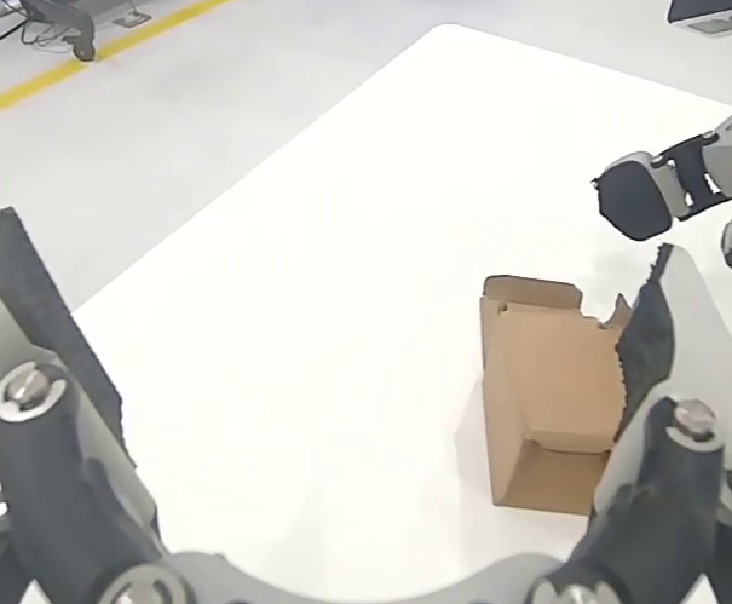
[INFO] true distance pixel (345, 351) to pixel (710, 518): 35.4 cm
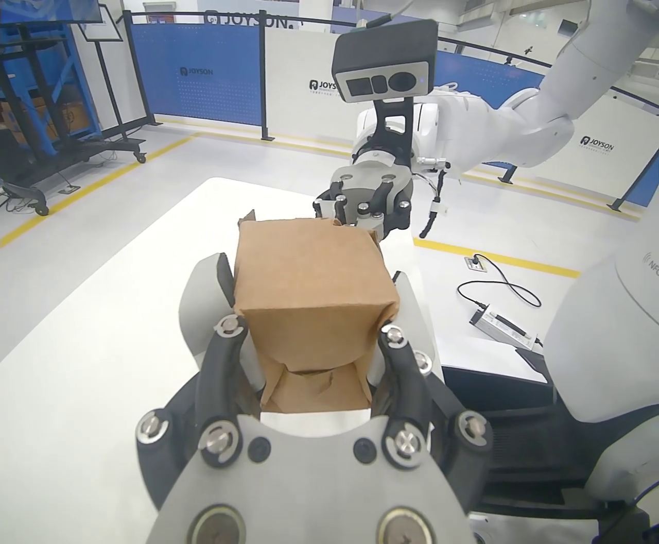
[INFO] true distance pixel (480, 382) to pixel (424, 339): 71.5 cm
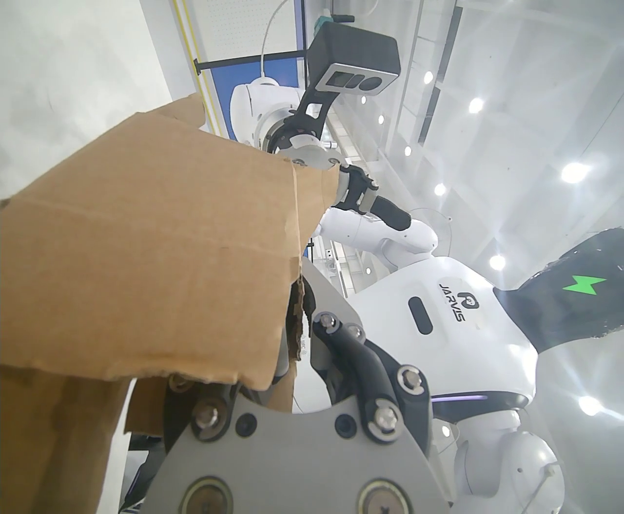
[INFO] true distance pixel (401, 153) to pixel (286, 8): 421.9 cm
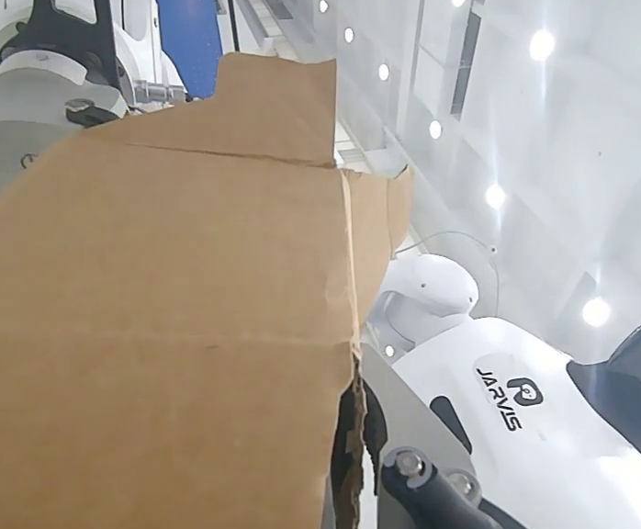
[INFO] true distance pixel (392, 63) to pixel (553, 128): 252.9 cm
